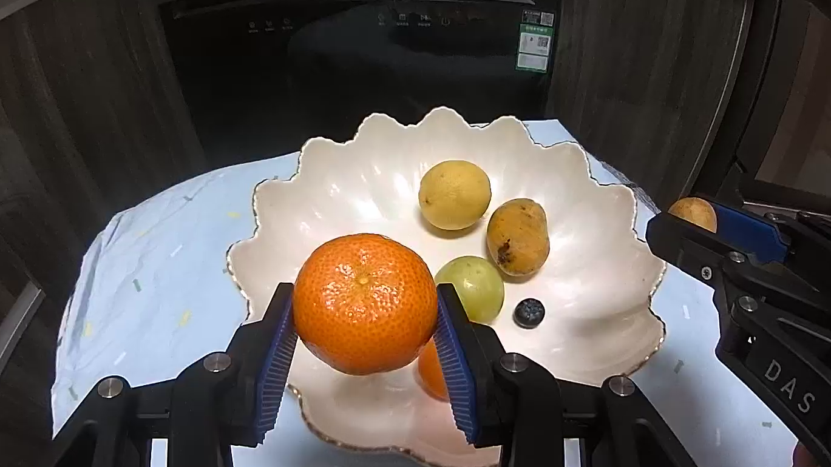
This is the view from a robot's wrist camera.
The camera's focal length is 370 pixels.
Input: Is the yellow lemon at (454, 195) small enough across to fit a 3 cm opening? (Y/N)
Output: N
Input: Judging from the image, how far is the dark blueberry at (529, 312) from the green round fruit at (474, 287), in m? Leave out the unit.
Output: 0.052
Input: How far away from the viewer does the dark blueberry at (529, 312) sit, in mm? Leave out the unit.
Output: 224
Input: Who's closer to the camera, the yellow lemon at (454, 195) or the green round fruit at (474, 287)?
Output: green round fruit
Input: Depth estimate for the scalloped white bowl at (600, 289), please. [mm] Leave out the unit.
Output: 222
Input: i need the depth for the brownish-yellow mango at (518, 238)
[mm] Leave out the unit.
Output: 242
